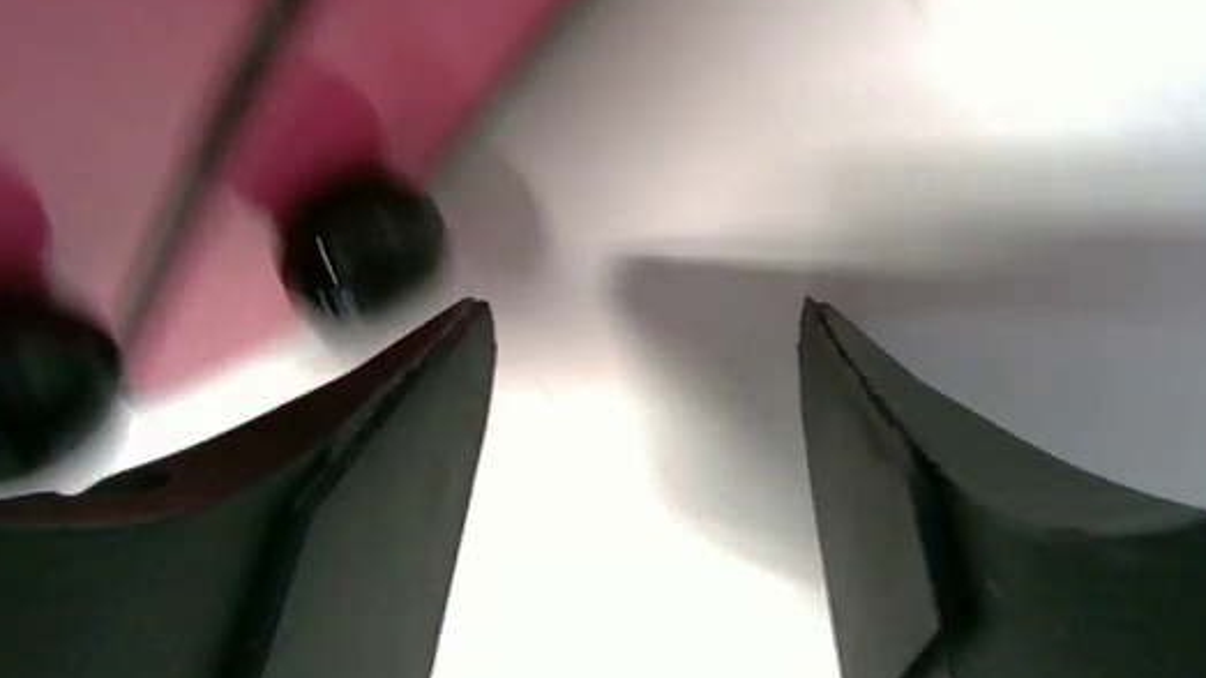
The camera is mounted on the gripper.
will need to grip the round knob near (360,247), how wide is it Around 0.028 metres, I'd say.
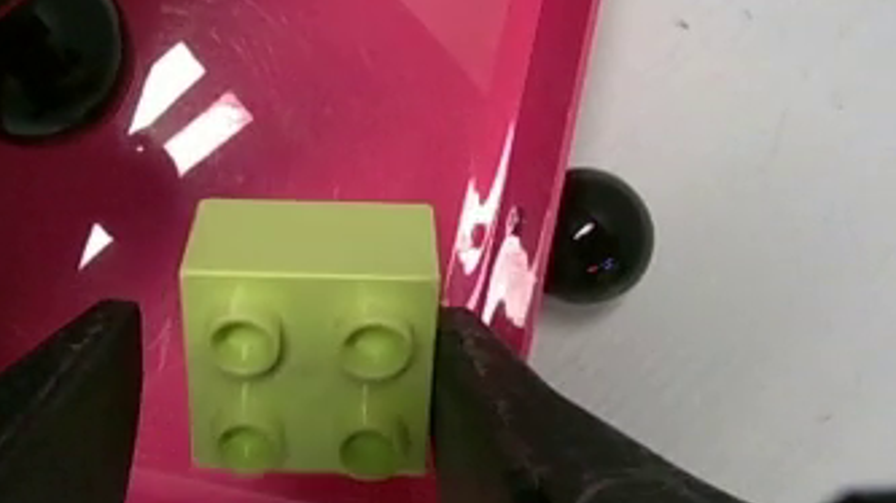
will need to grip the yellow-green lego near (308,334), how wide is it Around 0.031 metres, I'd say.
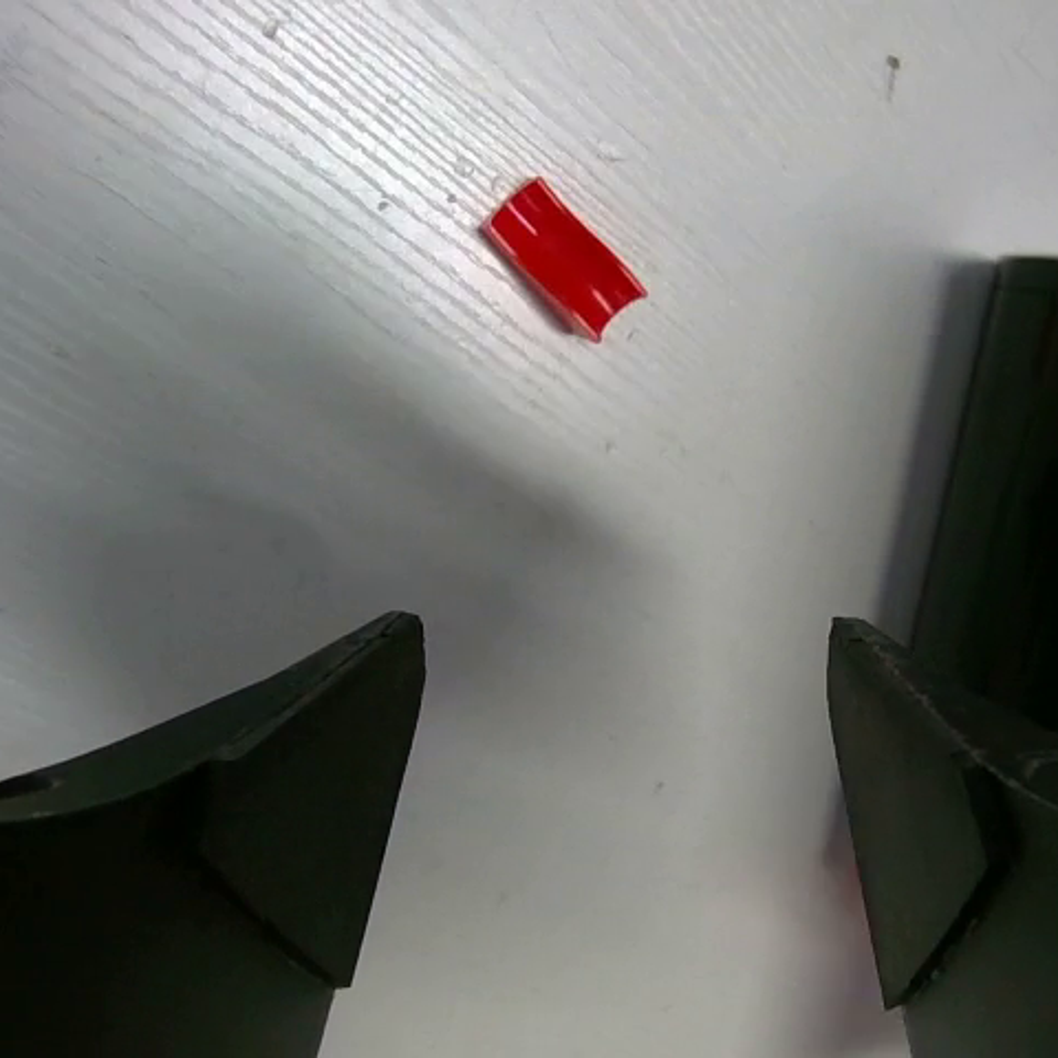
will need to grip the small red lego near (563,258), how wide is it Around 0.018 metres, I'd say.
